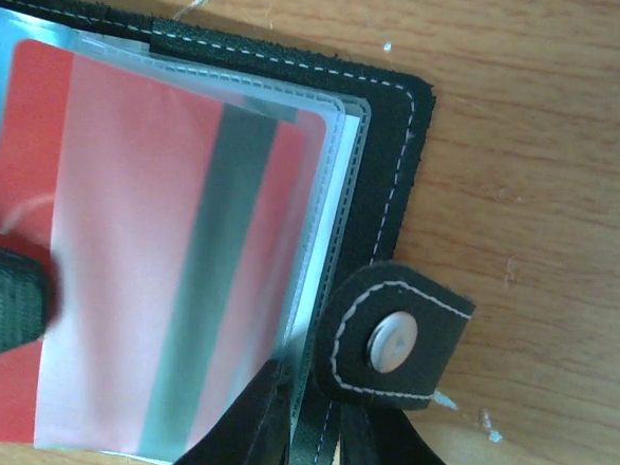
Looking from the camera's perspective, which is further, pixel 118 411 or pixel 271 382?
pixel 118 411

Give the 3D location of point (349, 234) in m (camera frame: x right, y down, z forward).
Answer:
(0.008, 0.000, 0.086)

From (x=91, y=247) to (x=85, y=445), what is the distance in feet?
0.167

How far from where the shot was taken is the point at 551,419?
0.089 meters

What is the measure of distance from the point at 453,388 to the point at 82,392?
0.086m

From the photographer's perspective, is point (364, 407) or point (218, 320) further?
point (218, 320)

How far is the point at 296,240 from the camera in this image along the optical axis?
8.7 cm

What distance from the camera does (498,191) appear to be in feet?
0.274

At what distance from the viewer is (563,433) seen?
0.089 metres

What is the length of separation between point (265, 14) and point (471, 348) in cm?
8.4

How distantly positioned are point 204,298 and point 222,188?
0.080 feet

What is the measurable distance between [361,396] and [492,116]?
0.059 meters

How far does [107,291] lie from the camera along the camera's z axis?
0.298 ft

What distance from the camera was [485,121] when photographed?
0.268 ft

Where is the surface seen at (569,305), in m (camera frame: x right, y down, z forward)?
(0.054, 0.015, 0.085)

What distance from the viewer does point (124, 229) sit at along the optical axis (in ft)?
0.288

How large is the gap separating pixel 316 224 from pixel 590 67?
2.36 inches

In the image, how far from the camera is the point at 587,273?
0.272 feet

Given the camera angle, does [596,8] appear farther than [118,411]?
No

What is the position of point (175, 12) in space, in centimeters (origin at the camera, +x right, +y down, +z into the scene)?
(-2.9, -4.8, 8.9)

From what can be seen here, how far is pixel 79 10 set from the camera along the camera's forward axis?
8.8 cm
